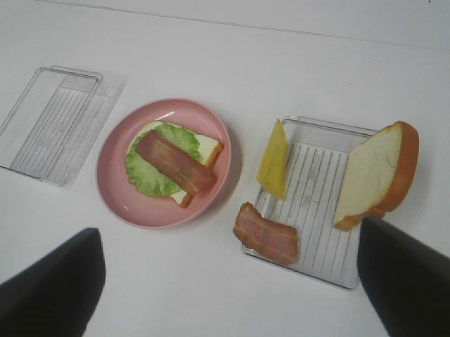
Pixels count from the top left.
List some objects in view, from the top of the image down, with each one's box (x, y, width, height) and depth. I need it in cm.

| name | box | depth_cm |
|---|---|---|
| pink plate | [96, 98, 135, 130] | 51.8 |
| yellow cheese slice | [257, 119, 31, 80] | 45.1 |
| bread slice | [127, 120, 96, 88] | 50.7 |
| bread slice | [334, 121, 85, 110] | 36.3 |
| green lettuce leaf | [125, 123, 75, 74] | 50.5 |
| bacon slice | [136, 130, 78, 66] | 50.2 |
| bacon slice | [233, 202, 66, 63] | 44.8 |

